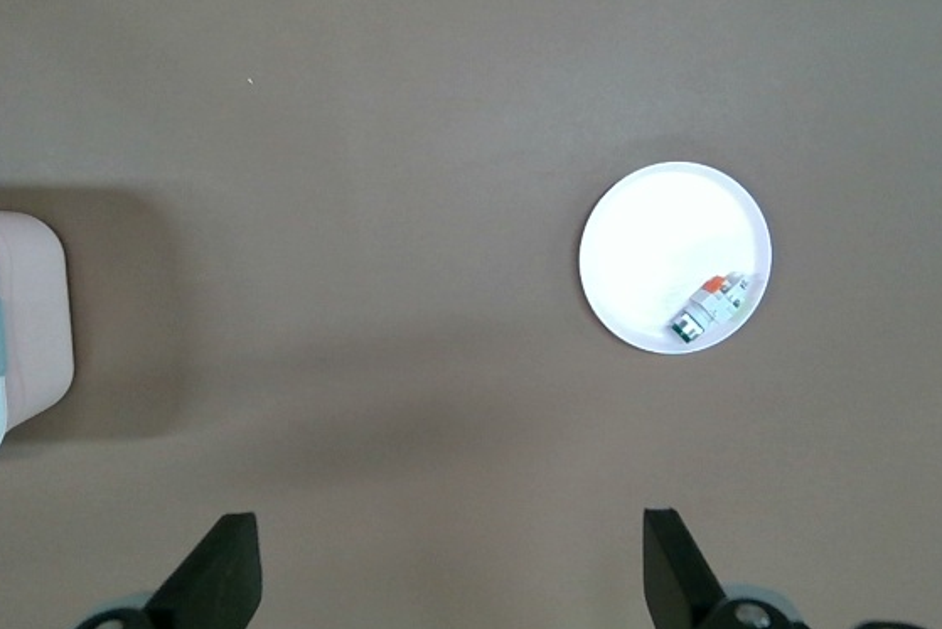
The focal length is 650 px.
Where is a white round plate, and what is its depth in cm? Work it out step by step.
Location: (644, 243)
Edge pixels: (578, 258), (772, 258)
Span in the image = 772 - 578 = 194 px
Physical span ≈ 18.6 cm
Distance from the camera = focal length × physical span / span in the image = 650 × 18.6 / 194 = 62.3 cm
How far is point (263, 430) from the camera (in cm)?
65.8
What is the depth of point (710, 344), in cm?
62.7
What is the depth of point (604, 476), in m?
0.663
